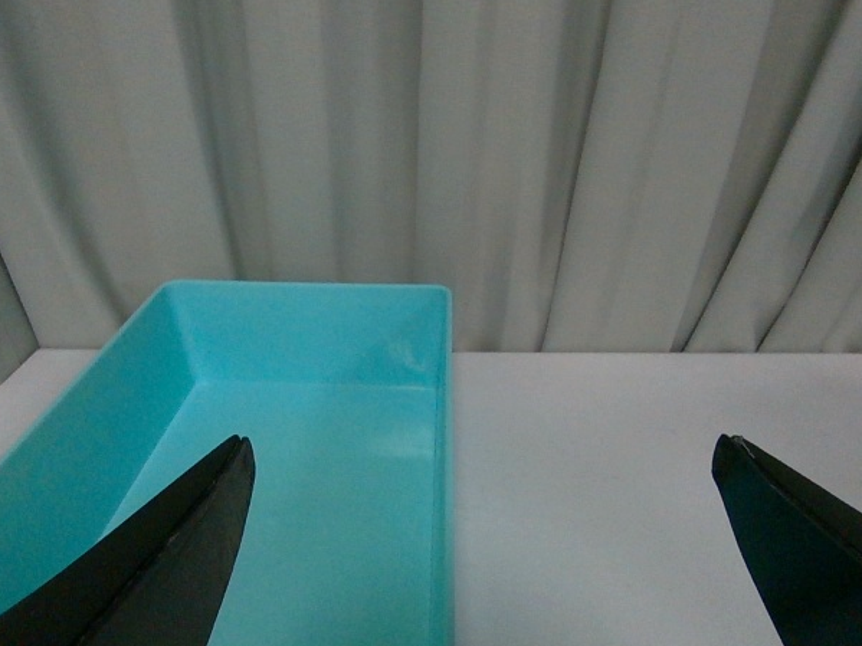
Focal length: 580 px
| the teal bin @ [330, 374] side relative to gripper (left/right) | left |
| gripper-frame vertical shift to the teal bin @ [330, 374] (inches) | 9 down |
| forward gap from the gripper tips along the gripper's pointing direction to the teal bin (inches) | 13 |
